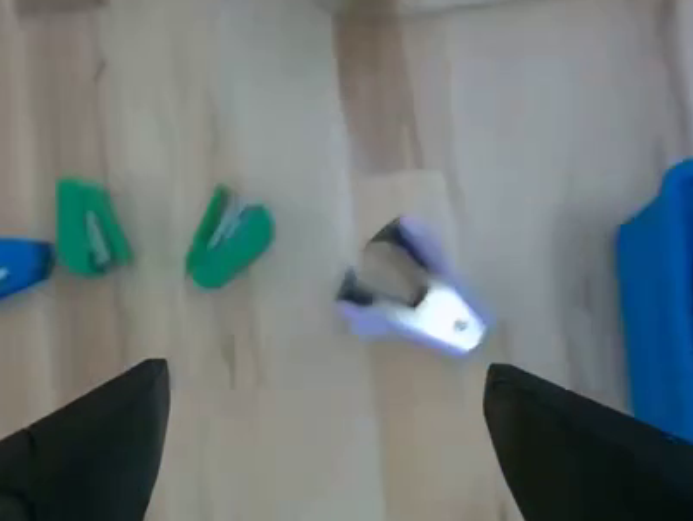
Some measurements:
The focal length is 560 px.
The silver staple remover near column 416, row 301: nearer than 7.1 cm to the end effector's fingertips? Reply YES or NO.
NO
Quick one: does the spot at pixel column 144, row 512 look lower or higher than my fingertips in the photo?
lower
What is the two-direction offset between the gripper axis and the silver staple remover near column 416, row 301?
4.2 cm to the right, 2.3 cm down
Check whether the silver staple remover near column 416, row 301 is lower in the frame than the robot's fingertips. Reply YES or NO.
NO
